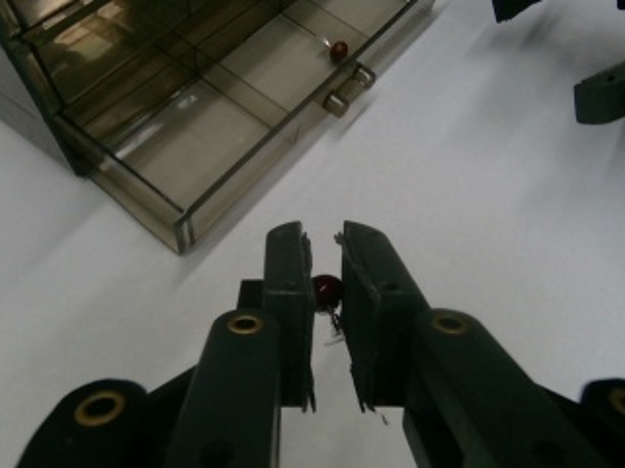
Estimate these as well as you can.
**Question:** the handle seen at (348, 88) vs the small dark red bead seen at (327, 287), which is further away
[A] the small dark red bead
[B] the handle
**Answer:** [B]

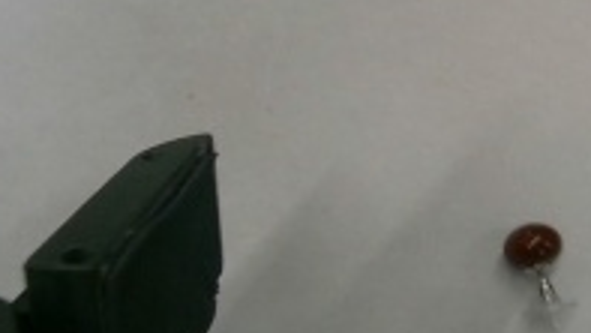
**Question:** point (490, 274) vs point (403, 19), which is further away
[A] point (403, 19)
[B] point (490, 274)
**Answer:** [A]

